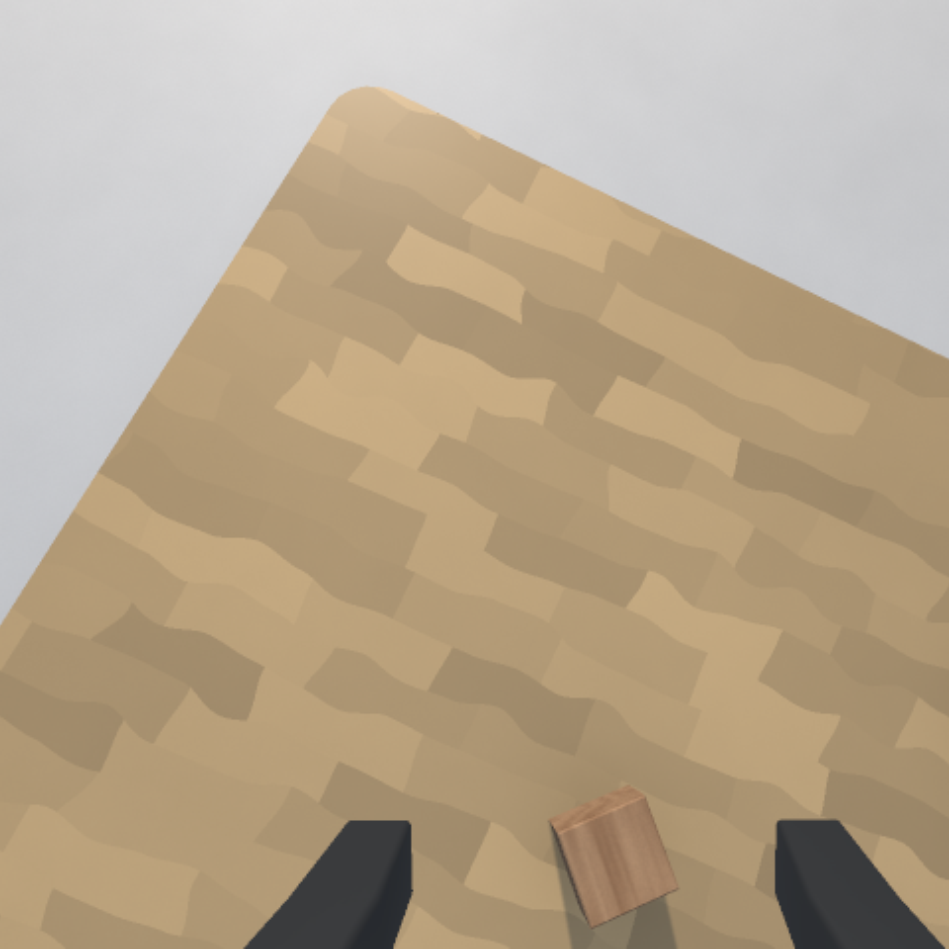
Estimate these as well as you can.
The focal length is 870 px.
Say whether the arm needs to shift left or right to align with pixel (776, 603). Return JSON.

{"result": "right"}

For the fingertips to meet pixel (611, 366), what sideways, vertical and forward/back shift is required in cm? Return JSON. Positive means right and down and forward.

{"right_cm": 0.6, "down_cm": -6.5, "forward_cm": 17.4}

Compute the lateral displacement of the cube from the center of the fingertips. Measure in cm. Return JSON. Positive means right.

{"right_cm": 0.5}

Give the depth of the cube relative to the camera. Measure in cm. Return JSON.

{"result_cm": 22.1}

